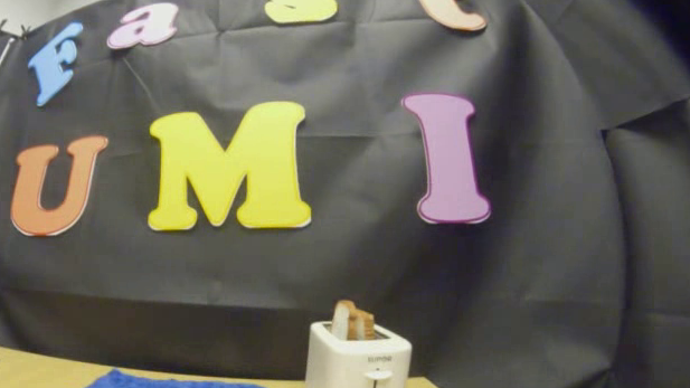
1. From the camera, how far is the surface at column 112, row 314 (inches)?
About 26.8 in.
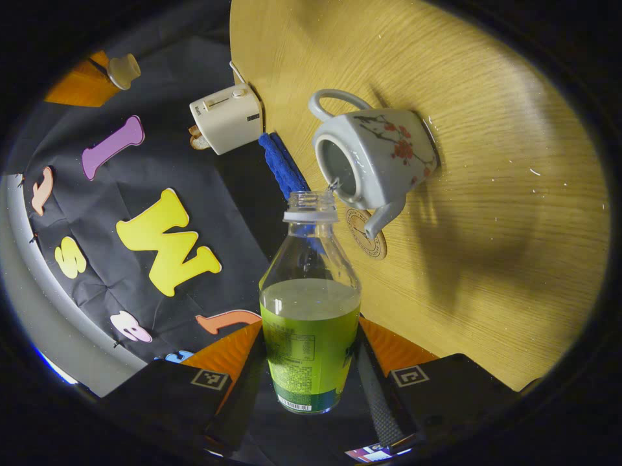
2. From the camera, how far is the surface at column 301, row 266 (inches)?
About 3.8 in.
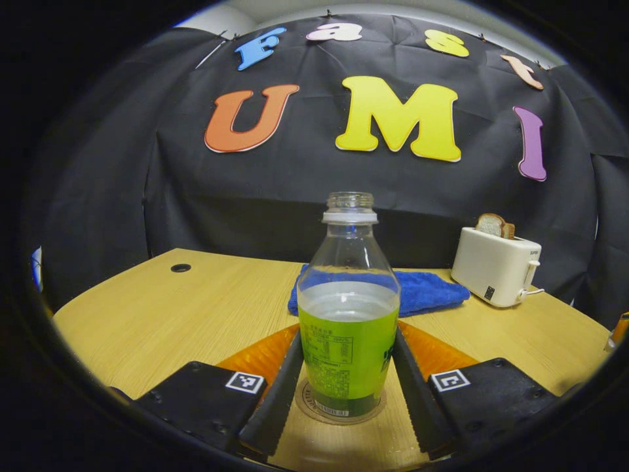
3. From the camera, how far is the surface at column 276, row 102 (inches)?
About 18.2 in.
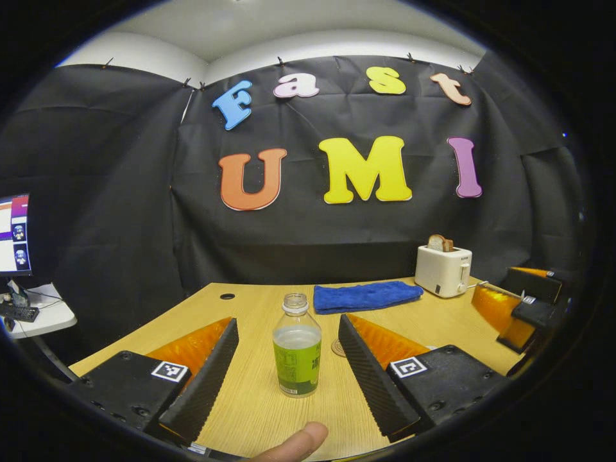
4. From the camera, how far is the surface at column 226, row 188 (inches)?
About 29.2 in.
